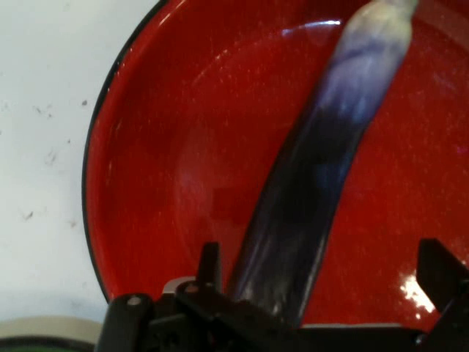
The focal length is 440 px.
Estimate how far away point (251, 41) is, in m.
0.229
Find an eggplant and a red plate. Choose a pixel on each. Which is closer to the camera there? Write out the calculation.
Eggplant: at (329, 146), depth ≈ 20.7 cm
Red plate: at (184, 146), depth ≈ 23.8 cm
Depths: 20.7 < 23.8
Answer: eggplant
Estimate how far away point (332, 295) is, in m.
0.243
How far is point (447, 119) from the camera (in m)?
0.230
